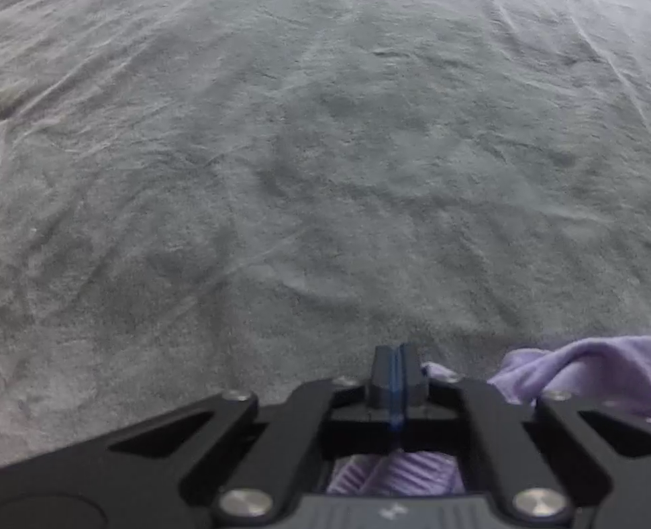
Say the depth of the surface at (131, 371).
170 mm

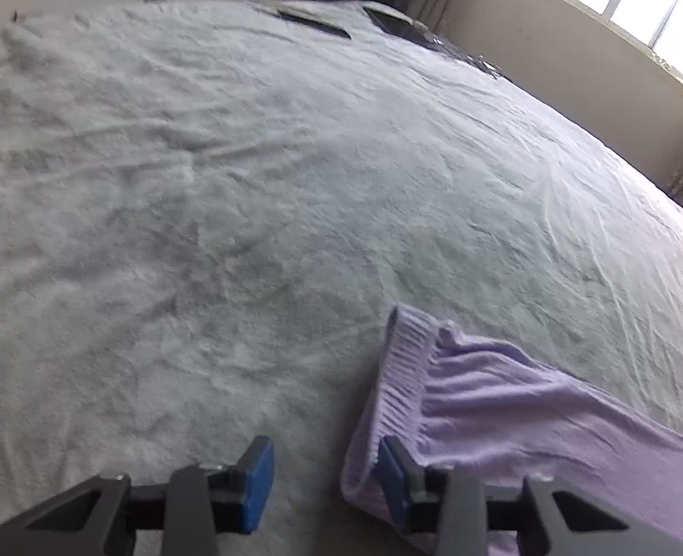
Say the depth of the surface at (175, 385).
184 mm

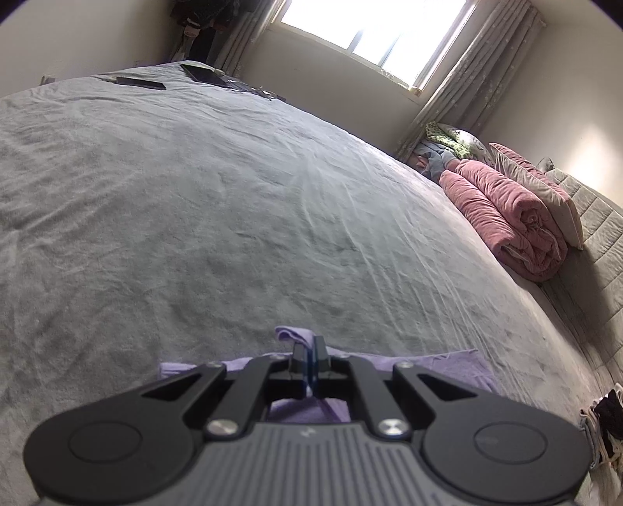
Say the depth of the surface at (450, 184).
1302 mm

